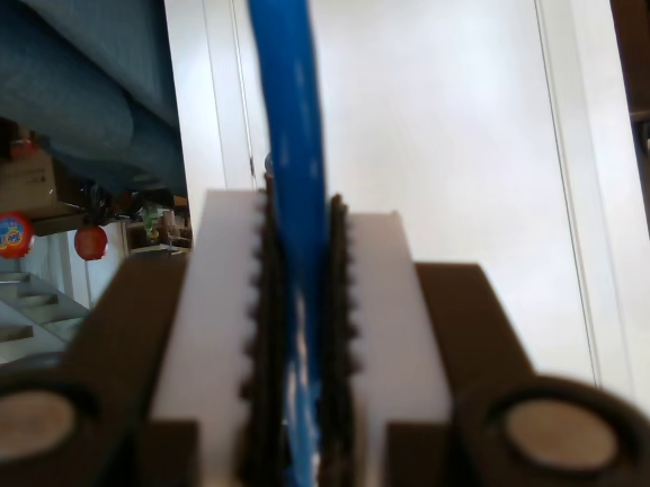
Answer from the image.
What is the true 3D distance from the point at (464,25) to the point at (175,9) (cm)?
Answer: Just about 73 centimeters.
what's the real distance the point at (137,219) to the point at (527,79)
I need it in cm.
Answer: approx 282 centimeters
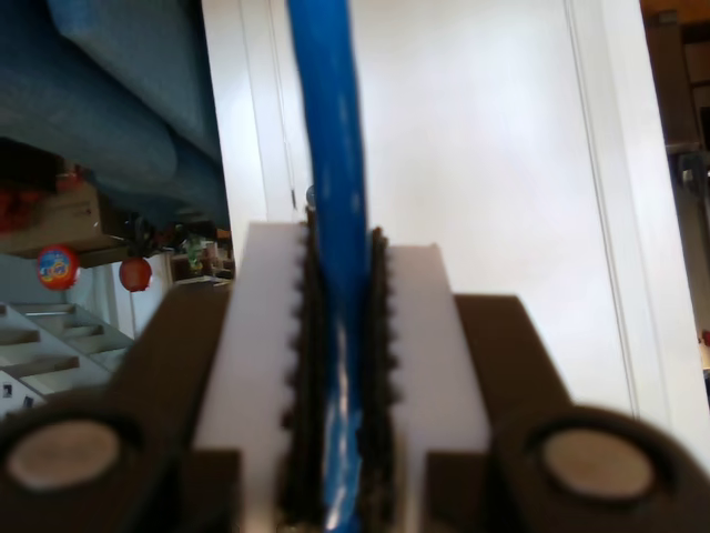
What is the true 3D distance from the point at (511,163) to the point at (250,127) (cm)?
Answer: Just about 68 centimeters.
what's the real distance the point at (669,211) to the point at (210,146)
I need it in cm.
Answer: approx 114 centimeters
